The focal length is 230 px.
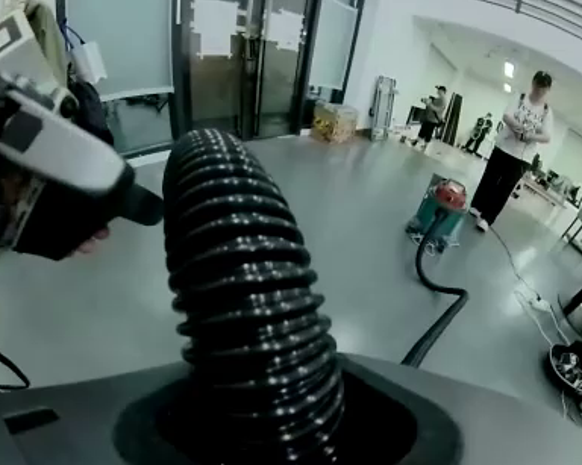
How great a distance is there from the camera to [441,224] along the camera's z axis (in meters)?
1.500

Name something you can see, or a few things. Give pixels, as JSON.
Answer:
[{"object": "hose", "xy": [249, 320]}]

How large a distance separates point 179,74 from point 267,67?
105.3 centimetres

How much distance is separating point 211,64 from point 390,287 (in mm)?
2518

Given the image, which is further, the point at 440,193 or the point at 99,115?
the point at 440,193

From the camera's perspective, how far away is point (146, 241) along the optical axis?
1.251m

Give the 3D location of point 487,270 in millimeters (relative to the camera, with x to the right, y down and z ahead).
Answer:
(1585, 290, 1508)

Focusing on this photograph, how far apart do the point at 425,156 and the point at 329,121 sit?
6.839 ft

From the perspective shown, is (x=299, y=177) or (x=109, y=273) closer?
(x=109, y=273)

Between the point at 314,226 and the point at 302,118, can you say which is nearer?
the point at 314,226

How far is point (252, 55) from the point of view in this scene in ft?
7.071

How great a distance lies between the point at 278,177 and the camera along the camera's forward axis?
2.098m

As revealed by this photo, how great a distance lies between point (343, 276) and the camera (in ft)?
4.160

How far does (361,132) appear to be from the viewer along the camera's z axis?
3.890m

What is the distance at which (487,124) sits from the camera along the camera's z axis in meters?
5.942

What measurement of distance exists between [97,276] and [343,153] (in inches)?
114.18

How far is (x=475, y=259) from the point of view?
5.219 ft

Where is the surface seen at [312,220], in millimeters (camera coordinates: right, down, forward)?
(158, -89, 1647)
